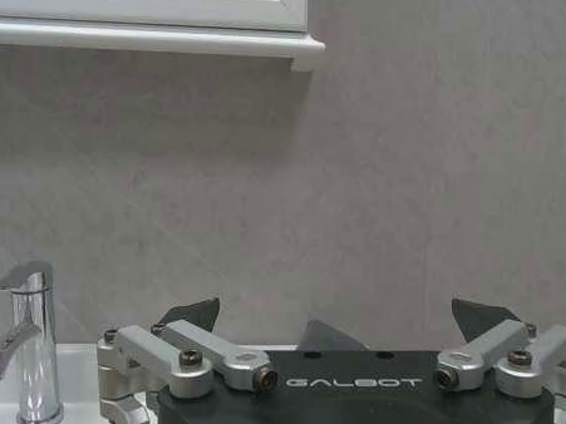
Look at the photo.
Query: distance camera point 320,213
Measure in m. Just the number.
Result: 0.655
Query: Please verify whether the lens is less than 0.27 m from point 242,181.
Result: No.
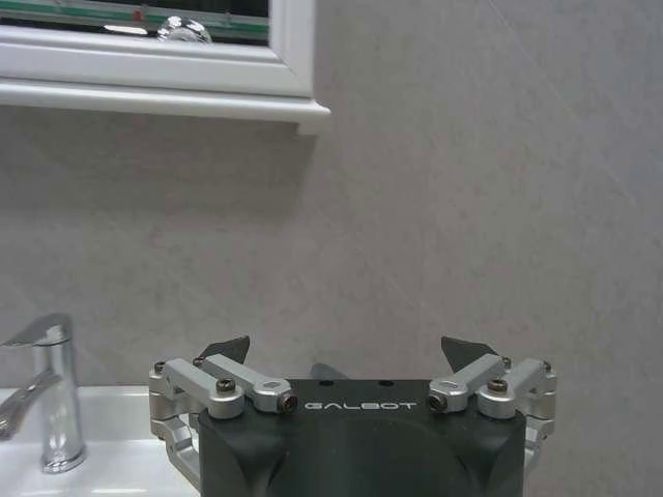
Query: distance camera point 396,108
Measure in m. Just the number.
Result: 0.575
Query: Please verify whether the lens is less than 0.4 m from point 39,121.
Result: No.
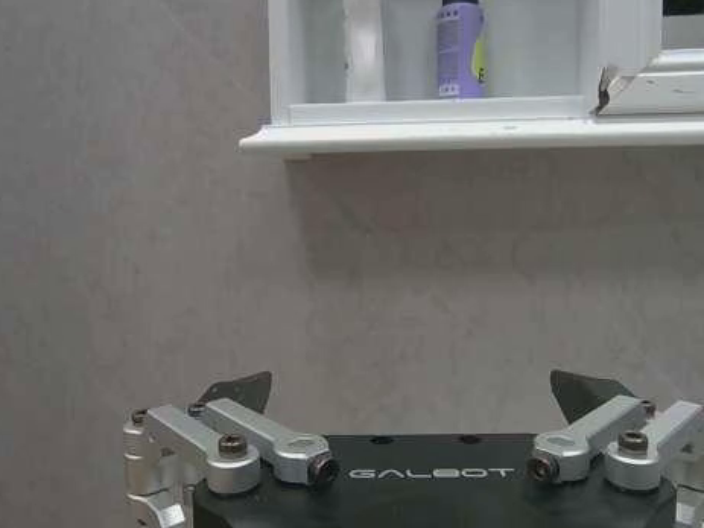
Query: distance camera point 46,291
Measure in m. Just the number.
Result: 0.711
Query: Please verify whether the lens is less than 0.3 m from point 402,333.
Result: No.
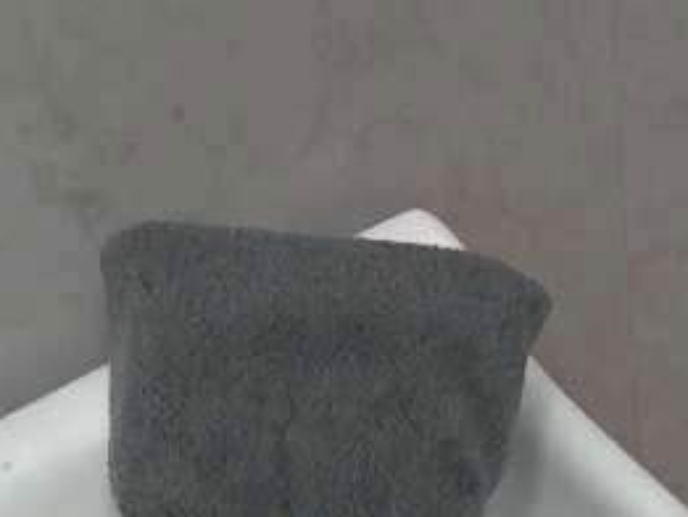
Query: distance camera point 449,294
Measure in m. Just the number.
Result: 0.220
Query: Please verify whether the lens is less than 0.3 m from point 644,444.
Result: No.
